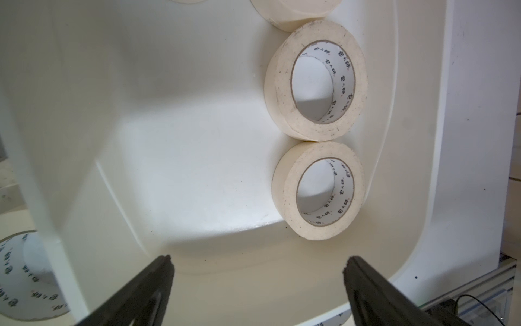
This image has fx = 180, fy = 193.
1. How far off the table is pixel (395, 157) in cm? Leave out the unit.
3.6
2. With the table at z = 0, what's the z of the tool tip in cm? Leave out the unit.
13.6
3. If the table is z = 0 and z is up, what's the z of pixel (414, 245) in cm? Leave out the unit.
8.9
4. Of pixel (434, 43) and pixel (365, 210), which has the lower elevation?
pixel (365, 210)
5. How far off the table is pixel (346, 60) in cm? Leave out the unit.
3.2
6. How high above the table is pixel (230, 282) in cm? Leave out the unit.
3.3
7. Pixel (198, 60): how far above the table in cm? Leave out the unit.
0.0
